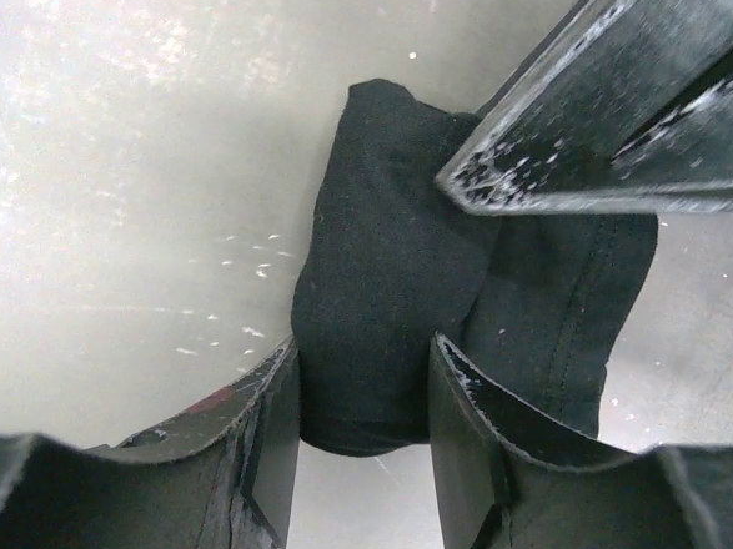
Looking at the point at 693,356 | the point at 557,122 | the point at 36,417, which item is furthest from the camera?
the point at 693,356

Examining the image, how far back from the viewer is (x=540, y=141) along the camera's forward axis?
99 mm

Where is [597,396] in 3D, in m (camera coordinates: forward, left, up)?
(0.173, -0.083, -0.044)

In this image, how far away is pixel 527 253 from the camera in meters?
0.153

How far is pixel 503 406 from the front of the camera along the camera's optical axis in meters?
0.090

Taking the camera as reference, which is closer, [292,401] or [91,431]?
[292,401]

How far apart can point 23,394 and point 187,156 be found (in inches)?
3.12

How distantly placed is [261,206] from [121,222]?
1.43 inches

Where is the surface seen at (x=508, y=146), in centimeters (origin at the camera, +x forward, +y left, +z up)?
(10.2, -3.0, 2.7)

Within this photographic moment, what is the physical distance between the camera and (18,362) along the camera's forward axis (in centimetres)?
13.1

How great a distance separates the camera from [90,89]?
0.118m

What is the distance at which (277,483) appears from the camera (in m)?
0.097

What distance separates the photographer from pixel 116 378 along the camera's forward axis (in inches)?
5.52

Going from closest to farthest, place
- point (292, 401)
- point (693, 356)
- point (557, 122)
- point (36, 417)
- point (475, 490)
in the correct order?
point (475, 490) < point (557, 122) < point (292, 401) < point (36, 417) < point (693, 356)

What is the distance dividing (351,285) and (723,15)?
0.094 metres

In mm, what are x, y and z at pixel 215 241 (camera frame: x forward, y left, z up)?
(137, 42, 9)

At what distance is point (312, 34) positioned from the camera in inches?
5.06

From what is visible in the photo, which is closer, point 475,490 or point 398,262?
point 475,490

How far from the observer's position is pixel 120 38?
0.116m

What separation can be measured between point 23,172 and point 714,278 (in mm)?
248

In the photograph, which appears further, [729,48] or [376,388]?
[376,388]

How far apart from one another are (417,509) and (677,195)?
151 mm

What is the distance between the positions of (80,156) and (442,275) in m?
0.097
